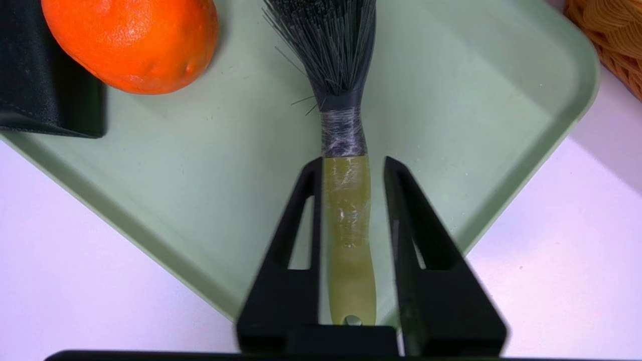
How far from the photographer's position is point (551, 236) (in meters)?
0.209

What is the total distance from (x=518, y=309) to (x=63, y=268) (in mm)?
302

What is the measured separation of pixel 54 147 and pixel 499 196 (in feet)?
0.942

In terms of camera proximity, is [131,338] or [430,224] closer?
[430,224]

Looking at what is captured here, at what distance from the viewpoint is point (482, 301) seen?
70mm

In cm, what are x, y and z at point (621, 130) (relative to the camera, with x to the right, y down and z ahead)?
(19.0, -3.4, 20.6)

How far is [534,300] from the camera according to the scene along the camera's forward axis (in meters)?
0.211

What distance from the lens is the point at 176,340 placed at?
0.216 metres

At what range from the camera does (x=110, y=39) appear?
13.7cm

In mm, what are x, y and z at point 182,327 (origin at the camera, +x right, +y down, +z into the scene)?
(-94, 96, 215)

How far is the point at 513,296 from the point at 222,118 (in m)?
0.220

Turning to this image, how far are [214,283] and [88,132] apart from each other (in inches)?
4.64

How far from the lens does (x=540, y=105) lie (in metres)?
0.204

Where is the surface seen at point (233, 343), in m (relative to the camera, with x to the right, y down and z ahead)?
(-0.060, 0.107, 0.215)

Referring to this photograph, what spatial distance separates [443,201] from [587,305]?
0.385ft

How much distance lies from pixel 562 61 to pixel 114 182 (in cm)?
29.5

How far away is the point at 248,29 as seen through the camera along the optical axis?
203mm

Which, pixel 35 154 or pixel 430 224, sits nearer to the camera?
pixel 430 224

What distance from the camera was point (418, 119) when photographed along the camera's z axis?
8.06 inches

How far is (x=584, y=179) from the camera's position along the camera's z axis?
0.680ft
